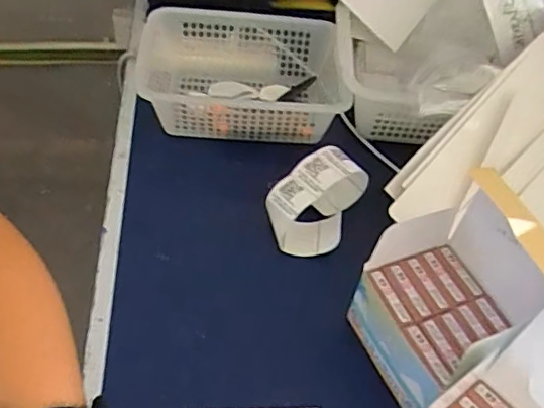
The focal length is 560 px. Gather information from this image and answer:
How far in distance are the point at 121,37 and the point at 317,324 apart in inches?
46.94

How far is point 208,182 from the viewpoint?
29.68 inches

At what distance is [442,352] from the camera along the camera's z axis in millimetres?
487

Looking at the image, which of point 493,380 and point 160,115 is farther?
point 160,115

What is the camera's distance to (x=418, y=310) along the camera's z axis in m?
0.517

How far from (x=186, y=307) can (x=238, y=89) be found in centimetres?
36.0

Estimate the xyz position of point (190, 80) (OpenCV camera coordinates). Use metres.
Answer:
(-0.115, -0.173, 0.832)

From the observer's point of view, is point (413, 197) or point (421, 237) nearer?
point (421, 237)

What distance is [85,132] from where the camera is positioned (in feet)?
5.512

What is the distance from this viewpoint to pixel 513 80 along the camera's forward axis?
69.7 centimetres

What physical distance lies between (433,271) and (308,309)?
13.9 centimetres

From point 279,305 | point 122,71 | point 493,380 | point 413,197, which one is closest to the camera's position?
point 493,380

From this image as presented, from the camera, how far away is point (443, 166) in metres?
0.672

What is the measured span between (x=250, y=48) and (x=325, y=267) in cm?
38.1

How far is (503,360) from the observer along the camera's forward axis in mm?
456

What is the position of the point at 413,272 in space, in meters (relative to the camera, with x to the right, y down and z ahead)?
(0.140, 0.068, 0.549)

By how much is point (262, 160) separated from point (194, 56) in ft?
0.647

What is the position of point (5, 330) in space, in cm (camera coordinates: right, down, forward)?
(-14.5, 6.9, 30.6)

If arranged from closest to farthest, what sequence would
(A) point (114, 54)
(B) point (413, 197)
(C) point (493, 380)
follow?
1. (C) point (493, 380)
2. (B) point (413, 197)
3. (A) point (114, 54)

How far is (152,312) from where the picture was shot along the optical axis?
0.606 meters

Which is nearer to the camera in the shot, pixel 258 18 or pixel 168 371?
pixel 168 371

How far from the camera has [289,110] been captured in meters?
0.709

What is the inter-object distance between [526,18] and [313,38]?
29.7cm
